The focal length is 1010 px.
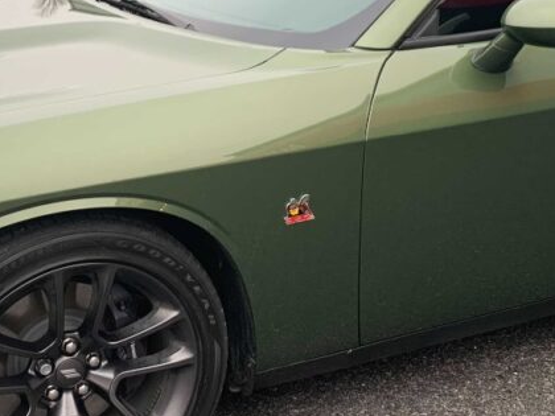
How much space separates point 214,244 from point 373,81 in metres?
0.53

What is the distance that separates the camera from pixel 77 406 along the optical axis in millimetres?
2226

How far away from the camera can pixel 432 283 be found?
256 centimetres

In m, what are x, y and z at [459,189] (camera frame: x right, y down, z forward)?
(0.44, -0.05, 2.49)

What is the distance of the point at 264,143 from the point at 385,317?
0.59 metres

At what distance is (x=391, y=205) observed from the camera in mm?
2411

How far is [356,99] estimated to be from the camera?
233cm

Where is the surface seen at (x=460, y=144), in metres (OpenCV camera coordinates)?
(0.44, -0.15, 2.45)

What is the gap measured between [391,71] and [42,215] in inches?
34.9

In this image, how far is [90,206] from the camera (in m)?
2.06

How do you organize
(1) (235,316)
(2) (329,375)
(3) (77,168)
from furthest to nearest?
(2) (329,375), (1) (235,316), (3) (77,168)

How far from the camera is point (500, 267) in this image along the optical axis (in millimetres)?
2649

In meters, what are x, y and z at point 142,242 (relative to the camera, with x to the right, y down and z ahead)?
(-0.29, 0.07, 2.13)

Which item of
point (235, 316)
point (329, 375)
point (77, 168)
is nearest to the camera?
point (77, 168)

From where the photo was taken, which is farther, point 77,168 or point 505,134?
point 505,134

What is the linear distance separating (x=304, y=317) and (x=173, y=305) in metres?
0.35

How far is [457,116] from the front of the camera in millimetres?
2432

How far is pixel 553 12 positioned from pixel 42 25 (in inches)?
52.5

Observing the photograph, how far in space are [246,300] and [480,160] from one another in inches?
26.4

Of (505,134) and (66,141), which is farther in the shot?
(505,134)

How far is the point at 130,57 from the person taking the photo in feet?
7.94

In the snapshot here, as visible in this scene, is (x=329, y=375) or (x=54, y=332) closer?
(x=54, y=332)

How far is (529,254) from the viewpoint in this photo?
268cm
